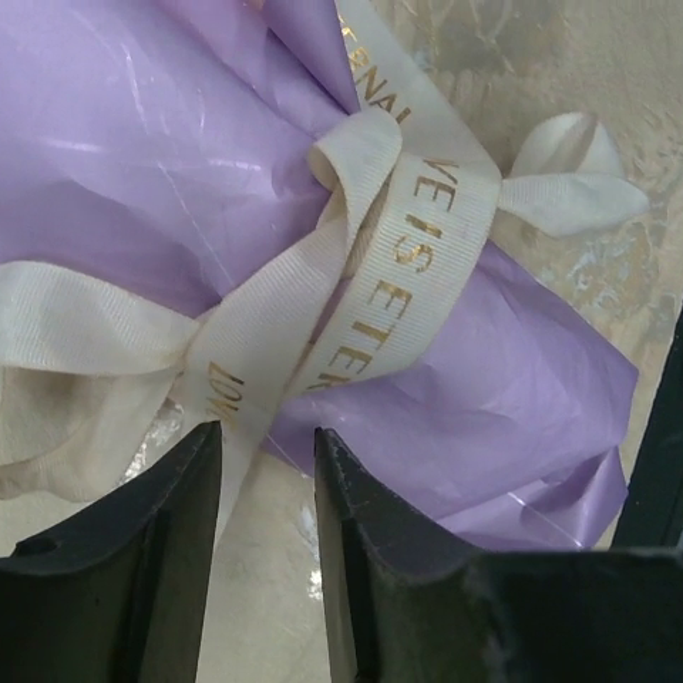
Two claims: the bouquet @ (218,209) is to the left of the cream ribbon @ (420,192), or the bouquet @ (218,209) is to the right of the cream ribbon @ (420,192), from the camera's view. Which direction appears in the false claim: right or left? Answer: right
Which way would a fan aimed from the bouquet @ (218,209) at the cream ribbon @ (420,192) push the air, right or left as seen by the camera? Answer: right
